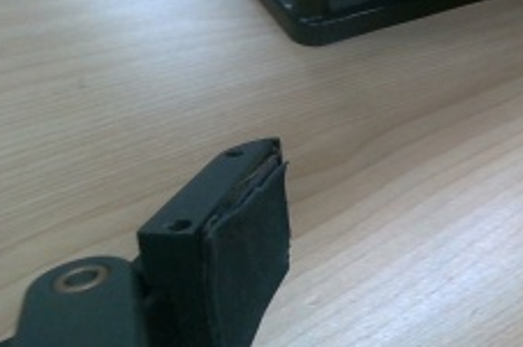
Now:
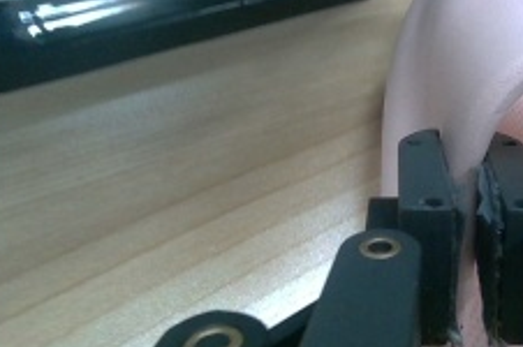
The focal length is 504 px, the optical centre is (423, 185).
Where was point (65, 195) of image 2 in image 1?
out of view
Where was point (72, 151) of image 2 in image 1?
[518, 30]
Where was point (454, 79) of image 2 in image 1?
out of view
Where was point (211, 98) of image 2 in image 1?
out of view
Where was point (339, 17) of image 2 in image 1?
out of view
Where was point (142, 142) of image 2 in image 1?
out of view
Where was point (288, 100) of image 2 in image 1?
out of view
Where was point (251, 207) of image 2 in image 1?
out of view
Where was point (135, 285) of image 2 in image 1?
out of view
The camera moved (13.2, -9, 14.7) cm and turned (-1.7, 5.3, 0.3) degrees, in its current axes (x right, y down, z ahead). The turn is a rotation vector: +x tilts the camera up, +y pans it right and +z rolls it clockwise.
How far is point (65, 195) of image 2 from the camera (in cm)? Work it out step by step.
In image 1: out of view, so can't triangulate
Estimated depth ~ 13.9 cm
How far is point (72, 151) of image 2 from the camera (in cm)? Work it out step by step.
In image 1: (518, 30)
Lens distortion: small
With the camera's turn undone = (518, 30) rotated by (1.7, -5.3, -0.3) degrees = (470, 15)
Parallax in x = 470 - 72 = 398 px
Pixels from centre = 470 - 423 = 47 px
Depth = (focal length * move right - pixels from centre * move ahead) / parallax = (504 * 13.2 - 47 * 14.7) / 398 = (6652.8 - 690.9) / 398 = 5961.9 / 398 = 15.0 cm
